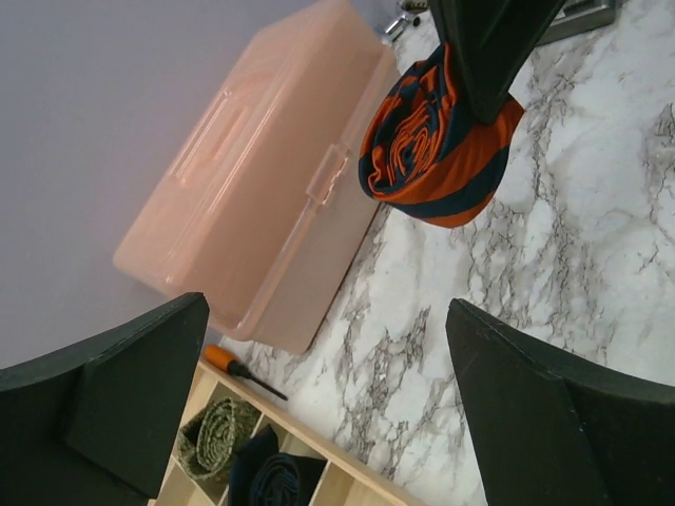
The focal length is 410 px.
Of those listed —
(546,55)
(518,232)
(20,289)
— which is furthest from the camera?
(546,55)

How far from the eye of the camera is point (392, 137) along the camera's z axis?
238mm

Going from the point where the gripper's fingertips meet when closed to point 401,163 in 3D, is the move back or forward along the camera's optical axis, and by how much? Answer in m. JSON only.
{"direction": "forward", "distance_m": 0.078}

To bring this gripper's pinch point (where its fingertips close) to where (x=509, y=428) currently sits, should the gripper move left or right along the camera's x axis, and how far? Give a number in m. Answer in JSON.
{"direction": "right", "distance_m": 0.045}

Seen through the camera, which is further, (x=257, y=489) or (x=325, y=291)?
(x=325, y=291)

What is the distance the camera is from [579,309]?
360 millimetres

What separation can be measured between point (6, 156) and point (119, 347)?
0.485 metres

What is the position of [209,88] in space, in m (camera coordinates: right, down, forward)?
(-0.188, -0.244, 0.589)

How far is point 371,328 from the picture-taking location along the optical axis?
48.9 centimetres

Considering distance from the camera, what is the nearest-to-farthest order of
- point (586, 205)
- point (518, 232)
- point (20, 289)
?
point (586, 205), point (518, 232), point (20, 289)

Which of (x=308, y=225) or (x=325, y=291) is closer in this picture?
(x=308, y=225)

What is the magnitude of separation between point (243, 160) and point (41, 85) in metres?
0.249

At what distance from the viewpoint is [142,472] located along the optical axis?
10.2 centimetres

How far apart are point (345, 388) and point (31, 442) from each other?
0.425m

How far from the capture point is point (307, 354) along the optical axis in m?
0.532

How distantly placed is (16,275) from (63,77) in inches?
9.17

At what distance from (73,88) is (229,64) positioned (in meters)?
0.215

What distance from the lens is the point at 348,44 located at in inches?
19.39

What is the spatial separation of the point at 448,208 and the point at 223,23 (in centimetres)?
53.1

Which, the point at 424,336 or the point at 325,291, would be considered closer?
the point at 424,336

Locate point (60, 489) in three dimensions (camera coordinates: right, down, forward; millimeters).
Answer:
(-51, 43, 75)

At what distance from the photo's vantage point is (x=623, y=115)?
42.2cm

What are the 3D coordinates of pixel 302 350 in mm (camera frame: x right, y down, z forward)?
(-48, 117, 523)

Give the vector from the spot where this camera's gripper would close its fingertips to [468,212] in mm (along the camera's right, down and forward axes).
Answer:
(77, -44, 77)

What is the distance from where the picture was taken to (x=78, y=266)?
1.663ft

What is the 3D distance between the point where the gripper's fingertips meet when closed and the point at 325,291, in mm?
379

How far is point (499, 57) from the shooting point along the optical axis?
0.671ft
